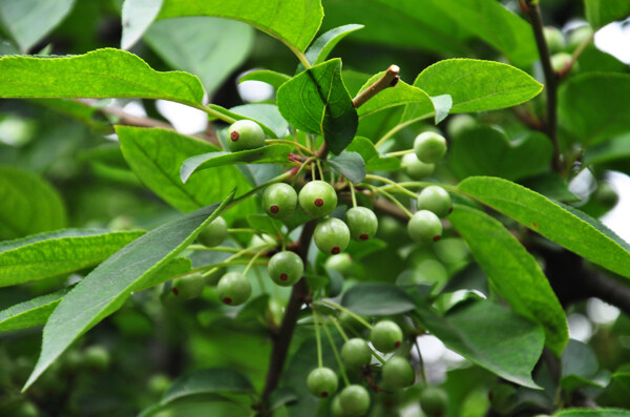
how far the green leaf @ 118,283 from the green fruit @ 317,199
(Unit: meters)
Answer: ~0.06 m
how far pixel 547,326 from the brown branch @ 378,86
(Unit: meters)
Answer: ~0.11 m
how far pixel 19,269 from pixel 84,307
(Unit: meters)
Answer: ~0.05 m
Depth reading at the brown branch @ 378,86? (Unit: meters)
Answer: ~0.26 m
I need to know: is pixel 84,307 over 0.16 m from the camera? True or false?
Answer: True
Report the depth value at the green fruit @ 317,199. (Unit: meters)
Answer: ~0.27 m
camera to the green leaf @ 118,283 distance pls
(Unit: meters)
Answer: ~0.24 m
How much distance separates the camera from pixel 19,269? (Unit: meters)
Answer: ~0.28 m
